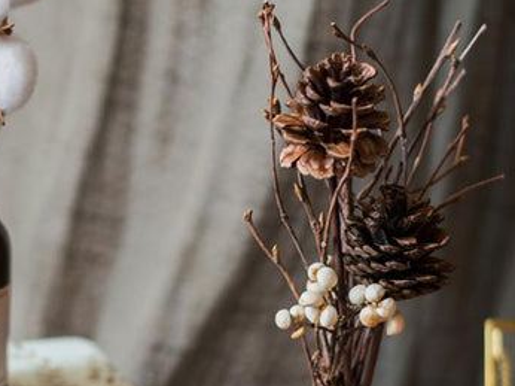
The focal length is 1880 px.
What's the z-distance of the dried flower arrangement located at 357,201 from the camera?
85.7 cm.
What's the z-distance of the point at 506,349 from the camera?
103.9 cm.
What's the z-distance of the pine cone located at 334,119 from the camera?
82.5 cm.
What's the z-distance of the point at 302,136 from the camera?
83.0 cm.
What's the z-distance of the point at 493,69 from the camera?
115.7 cm.
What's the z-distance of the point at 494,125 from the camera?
118.1 cm.
